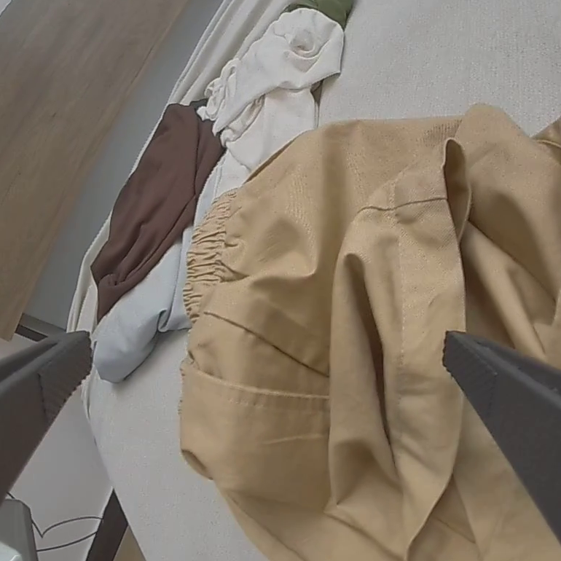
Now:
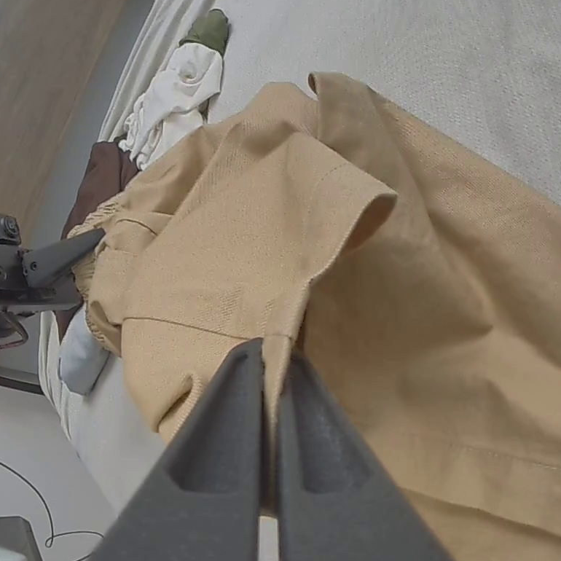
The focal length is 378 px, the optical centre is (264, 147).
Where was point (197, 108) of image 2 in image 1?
[309, 88]
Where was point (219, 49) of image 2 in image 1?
[341, 22]
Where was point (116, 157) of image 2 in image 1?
[194, 126]
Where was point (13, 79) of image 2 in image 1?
[88, 22]
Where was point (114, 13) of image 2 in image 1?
out of view
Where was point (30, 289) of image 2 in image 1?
moved
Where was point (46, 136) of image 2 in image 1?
[114, 87]
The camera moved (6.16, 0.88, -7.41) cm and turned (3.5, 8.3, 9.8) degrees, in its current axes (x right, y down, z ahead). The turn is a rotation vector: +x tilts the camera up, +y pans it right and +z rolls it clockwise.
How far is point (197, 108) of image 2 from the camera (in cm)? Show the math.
Same point in image 1: (309, 88)
Lens distortion: small
With the camera's turn undone = (309, 88) rotated by (-3.5, -8.3, -9.8) degrees = (246, 110)
Shift in x = 246 − 197 = 49 px
Pixels from centre = 246 − 264 = -18 px
Depth = (focal length × move right − pixels from centre × move ahead) ÷ shift = (378 × 6.16 − (-18) × (-7.41)) ÷ 49 = (2328.48 − 133.38) ÷ 49 = 2195.1 ÷ 49 = 44.8 cm
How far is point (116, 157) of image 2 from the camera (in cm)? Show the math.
Same point in image 1: (194, 126)
Lens distortion: too large to triangulate
Estimated depth ≈ 57.1 cm
